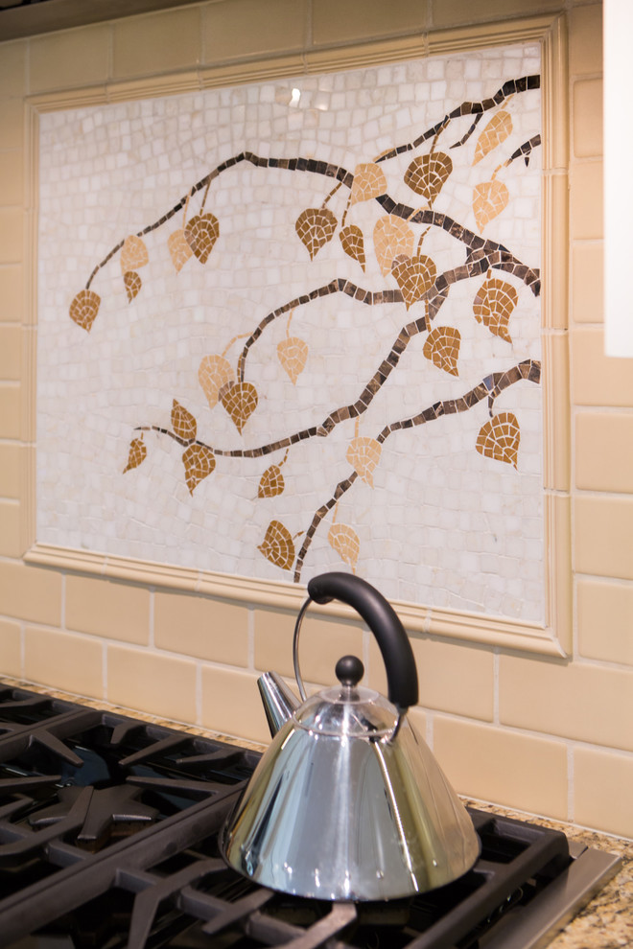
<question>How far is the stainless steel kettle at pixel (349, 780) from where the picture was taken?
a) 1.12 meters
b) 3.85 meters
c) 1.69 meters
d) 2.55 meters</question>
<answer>a</answer>
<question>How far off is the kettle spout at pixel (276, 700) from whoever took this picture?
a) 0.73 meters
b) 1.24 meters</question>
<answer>b</answer>
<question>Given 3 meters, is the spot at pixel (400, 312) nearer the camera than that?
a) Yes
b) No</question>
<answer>a</answer>
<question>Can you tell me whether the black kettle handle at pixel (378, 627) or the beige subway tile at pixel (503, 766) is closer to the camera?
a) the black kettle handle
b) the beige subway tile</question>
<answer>a</answer>
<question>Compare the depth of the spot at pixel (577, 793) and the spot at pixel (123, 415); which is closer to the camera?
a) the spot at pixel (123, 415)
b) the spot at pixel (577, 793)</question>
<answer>b</answer>
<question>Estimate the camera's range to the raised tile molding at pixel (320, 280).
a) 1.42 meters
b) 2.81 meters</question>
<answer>a</answer>
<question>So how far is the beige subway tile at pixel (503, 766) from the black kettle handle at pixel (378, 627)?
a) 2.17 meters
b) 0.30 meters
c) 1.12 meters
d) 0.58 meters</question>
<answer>b</answer>
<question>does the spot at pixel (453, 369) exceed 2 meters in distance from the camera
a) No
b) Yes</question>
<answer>a</answer>
